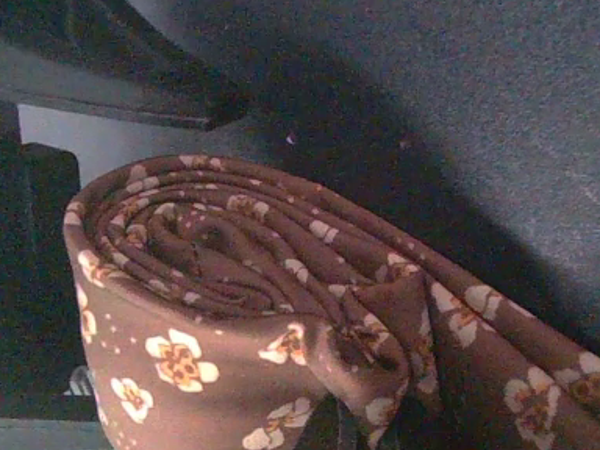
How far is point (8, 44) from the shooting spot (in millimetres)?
123

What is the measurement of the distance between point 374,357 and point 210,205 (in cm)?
4.4

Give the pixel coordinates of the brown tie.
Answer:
(250,310)

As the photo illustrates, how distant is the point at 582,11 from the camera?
0.229 feet

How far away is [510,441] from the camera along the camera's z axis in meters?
0.08

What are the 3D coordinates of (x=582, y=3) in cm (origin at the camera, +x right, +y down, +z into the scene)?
(3.4, -2.6, 7.0)

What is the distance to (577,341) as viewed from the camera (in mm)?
80

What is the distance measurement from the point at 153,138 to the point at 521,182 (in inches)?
5.24

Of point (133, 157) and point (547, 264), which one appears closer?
point (547, 264)

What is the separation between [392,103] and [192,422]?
0.06 m

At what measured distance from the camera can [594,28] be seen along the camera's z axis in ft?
0.23

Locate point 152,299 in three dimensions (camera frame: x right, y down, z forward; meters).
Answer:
(-0.022, 0.011, 0.095)

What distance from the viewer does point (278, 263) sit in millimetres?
100

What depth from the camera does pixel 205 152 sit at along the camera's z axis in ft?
0.53

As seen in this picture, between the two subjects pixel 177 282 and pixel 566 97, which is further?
pixel 177 282

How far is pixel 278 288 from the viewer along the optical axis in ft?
0.31

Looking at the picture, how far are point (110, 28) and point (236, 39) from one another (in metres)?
0.03

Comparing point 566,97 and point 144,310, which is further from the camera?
point 144,310
